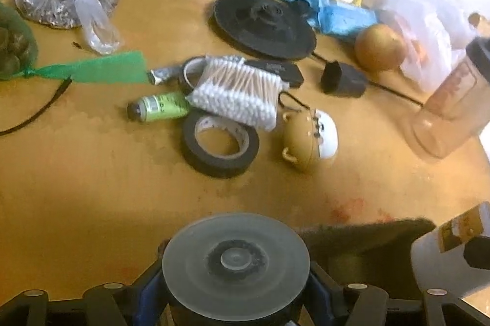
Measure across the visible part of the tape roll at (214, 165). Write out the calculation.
Physical span ≈ 6.3 cm
Edges: (182, 134), (253, 160)
Apparent span = √((253 − 182)² + (160 − 134)²) = 76 px
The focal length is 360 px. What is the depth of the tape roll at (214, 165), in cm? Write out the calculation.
Distance from the camera = focal length × physical span / apparent span = 360 × 6.3 / 76 = 29.8 cm
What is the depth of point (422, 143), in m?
0.400
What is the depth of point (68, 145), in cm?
27.6
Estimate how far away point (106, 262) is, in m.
0.242
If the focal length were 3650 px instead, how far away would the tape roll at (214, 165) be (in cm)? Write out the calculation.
Distance from the camera = focal length × physical span / apparent span = 3650 × 6.3 / 76 = 302.6 cm
